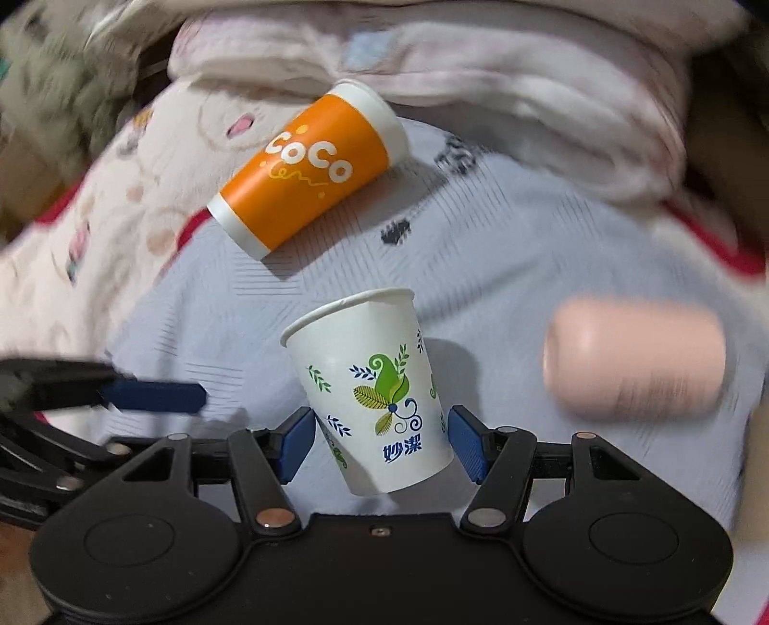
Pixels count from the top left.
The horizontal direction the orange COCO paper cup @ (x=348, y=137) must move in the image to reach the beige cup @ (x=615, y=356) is right.
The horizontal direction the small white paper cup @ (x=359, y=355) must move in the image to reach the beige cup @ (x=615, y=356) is right.
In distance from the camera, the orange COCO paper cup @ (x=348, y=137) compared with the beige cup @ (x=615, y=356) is farther.
